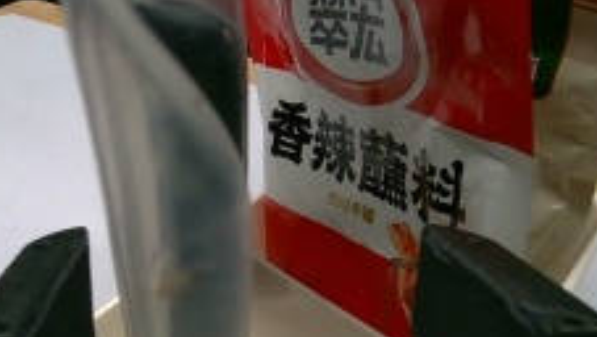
Looking at this photo, is the red spice pouch at [390, 109] farther from the camera than the spot at [74, 243]?
Options: Yes | No
Yes
Compute the norm of the vector from the spot at [74, 243] to the red spice pouch at [390, 109].
Options: 13.4 cm | 29.5 cm | 9.1 cm | 19.9 cm
13.4 cm
When you look at this picture and think about how far things are from the camera, which would you say is nearer, the spot at [285, 64] or the spot at [3, 225]?
Options: the spot at [285, 64] | the spot at [3, 225]
the spot at [285, 64]
farther from camera: the spot at [343, 132] or the spot at [485, 156]?
Options: the spot at [343, 132] | the spot at [485, 156]
the spot at [343, 132]
Estimate the camera's range to the spot at [345, 40].
Options: 20.6 cm | 41.0 cm
20.6 cm
Calculate the distance from the spot at [485, 156] to the spot at [285, 64].
Options: 21.5 cm | 89.6 cm | 10.6 cm | 43.9 cm
10.6 cm
